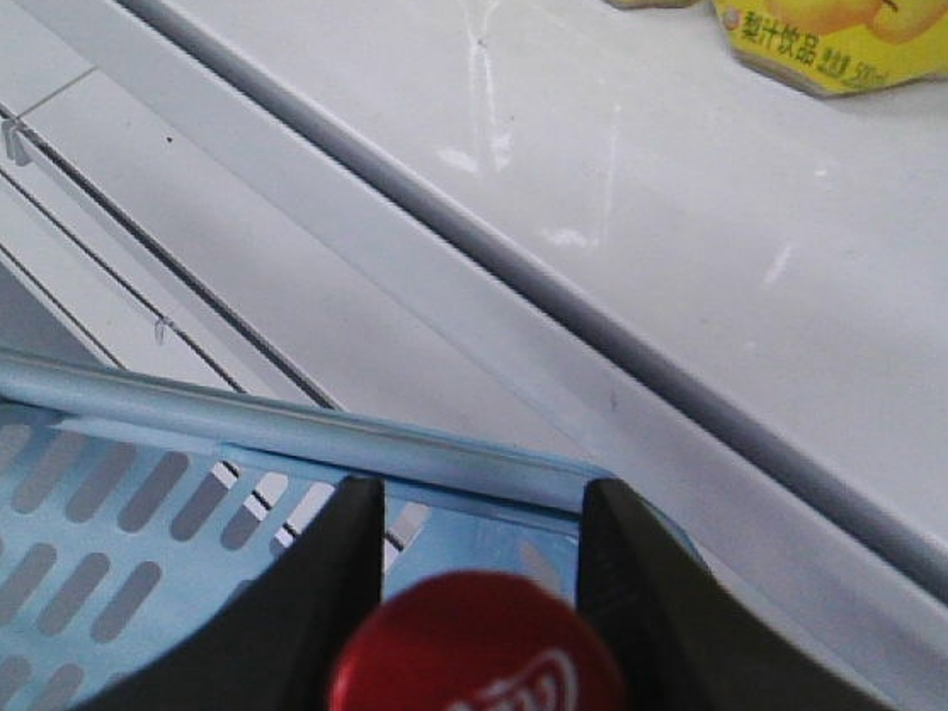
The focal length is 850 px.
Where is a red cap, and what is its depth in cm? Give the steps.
Location: (479, 679)
Opposite edges: (336, 667), (615, 667)
Size in the image = 615 − 336 = 279 px
True size ≈ 2.5 cm
Distance = focal length × true size / size in the image = 850 × 2.5 / 279 = 7.6 cm
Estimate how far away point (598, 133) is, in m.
0.22
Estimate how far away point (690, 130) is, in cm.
22.1
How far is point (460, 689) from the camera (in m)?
0.07
